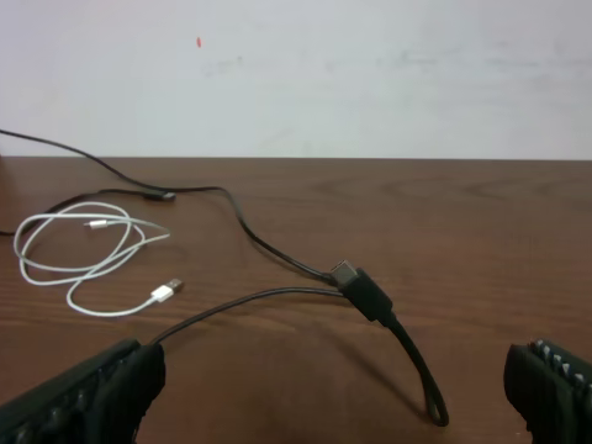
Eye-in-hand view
fingers to the black plug at (359, 292) forward along the tool axis = 2 inches
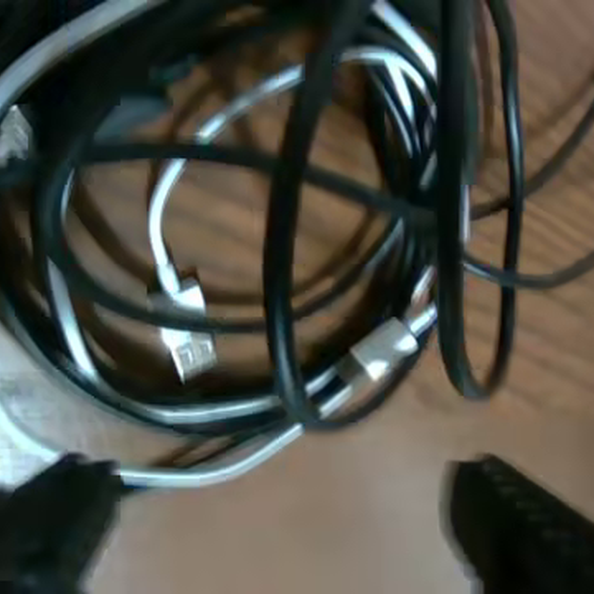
fingers to the silver plug at (386, 345) forward along the tool axis = 3 inches
